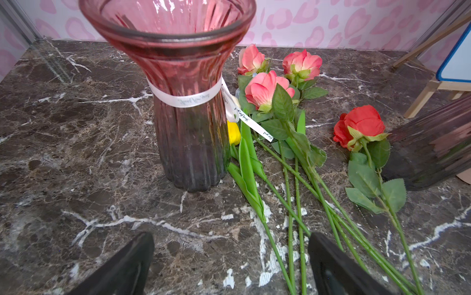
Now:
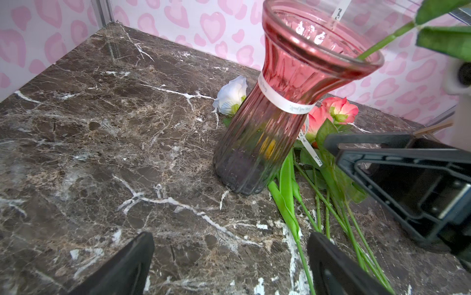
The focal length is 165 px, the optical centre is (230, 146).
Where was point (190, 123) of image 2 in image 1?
[139, 129]
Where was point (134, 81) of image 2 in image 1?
[71, 101]
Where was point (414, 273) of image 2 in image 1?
[394, 217]
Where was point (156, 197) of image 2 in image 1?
[110, 219]
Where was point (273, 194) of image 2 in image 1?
[236, 180]
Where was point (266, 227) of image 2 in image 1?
[232, 216]
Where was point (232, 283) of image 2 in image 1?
[199, 283]
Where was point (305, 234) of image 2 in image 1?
[275, 211]
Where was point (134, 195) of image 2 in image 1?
[87, 224]
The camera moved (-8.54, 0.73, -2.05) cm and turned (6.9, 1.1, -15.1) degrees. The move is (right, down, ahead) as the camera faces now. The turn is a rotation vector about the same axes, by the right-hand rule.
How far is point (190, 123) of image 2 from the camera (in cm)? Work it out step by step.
Match in image 1: (139, 129)
Lens distortion: small
Without the rotation = (139, 129) rotated by (-6.9, -1.1, 15.1) degrees = (141, 125)
Parallax in x = 141 − 190 = -49 px
Pixels from centre = 141 − 230 = -89 px
Depth = (focal length × move right − pixels from centre × move ahead) / parallax = (165 × (-8.54) − (-89) × (-2.05)) / (-49) = (-1409.1 − 182.45) / (-49) = -1591.55 / (-49) = 32.5 cm
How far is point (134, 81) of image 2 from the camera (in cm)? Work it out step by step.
Match in image 1: (71, 101)
Lens distortion: small
Without the rotation = (71, 101) rotated by (-6.9, -1.1, 15.1) degrees = (86, 82)
Parallax in x = 86 − 134 = -48 px
Pixels from centre = 86 − 230 = -144 px
Depth = (focal length × move right − pixels from centre × move ahead) / parallax = (165 × (-8.54) − (-144) × (-2.05)) / (-48) = (-1409.1 − 295.2) / (-48) = -1704.3 / (-48) = 35.5 cm
